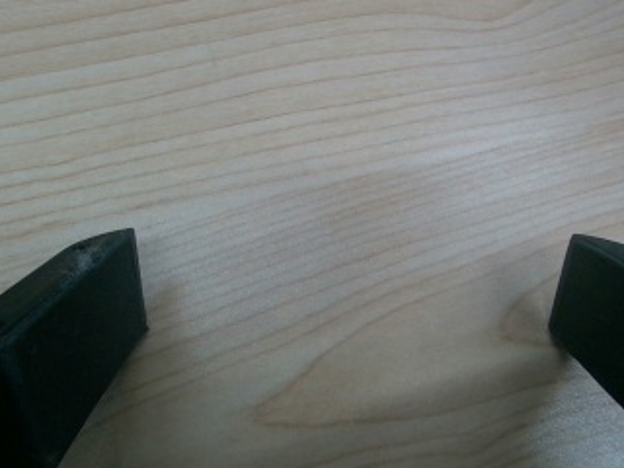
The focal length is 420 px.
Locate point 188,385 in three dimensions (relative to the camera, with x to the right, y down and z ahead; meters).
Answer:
(-0.026, 0.032, 0.090)

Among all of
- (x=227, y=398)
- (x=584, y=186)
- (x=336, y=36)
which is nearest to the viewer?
(x=227, y=398)

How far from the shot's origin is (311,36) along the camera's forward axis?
0.134 meters

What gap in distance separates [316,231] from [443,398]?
1.86 inches

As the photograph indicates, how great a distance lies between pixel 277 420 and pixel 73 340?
43 mm

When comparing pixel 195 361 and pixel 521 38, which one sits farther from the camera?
pixel 521 38

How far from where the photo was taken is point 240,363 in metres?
0.092

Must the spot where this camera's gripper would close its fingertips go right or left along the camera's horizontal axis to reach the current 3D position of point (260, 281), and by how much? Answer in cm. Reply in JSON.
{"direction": "left", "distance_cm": 2.1}

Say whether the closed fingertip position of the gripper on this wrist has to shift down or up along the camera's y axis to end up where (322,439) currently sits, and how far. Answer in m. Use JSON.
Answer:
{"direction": "down", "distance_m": 0.036}

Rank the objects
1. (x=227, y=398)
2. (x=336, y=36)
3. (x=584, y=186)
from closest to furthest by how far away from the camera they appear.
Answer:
(x=227, y=398), (x=584, y=186), (x=336, y=36)

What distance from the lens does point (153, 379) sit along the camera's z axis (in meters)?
0.090

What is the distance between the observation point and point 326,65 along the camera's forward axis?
5.07 inches

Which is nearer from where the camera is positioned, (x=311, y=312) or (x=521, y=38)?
(x=311, y=312)

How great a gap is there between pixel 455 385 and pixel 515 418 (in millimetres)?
14

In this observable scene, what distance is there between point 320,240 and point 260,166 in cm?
2.7

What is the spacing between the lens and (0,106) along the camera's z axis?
0.394 ft

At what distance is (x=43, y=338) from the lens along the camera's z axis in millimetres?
60

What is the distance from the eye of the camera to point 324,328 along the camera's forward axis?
96 mm

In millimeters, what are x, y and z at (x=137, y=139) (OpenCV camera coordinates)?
(-48, -26, 116)

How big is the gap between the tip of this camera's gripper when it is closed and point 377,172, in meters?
0.024

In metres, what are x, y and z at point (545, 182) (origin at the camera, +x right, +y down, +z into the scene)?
(0.062, -0.014, 0.113)

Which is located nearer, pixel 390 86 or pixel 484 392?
pixel 484 392

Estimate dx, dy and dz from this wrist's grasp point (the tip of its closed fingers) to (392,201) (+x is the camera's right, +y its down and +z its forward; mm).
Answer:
(12, -15, -3)

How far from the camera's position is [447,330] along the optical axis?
0.315 ft

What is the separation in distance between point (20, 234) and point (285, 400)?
77 millimetres

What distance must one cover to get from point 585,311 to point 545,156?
2.21 inches

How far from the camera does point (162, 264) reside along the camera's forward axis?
10.1cm
